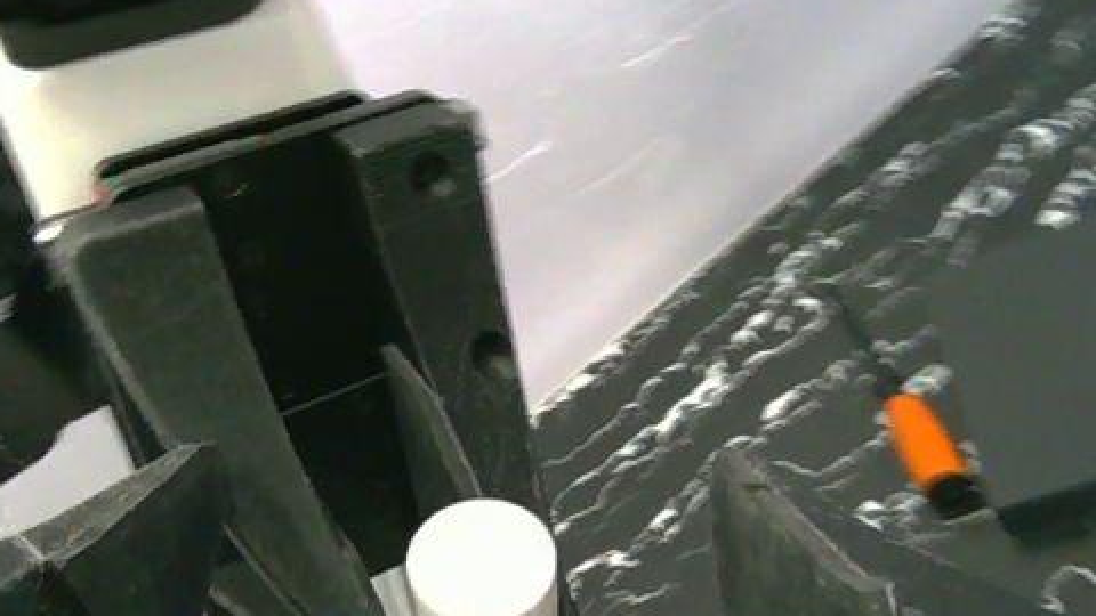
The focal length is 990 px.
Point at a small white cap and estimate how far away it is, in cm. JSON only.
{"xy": [480, 564], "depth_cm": 12.8}
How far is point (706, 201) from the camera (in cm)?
75.5
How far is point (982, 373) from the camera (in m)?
0.51
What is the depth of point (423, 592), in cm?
12.6
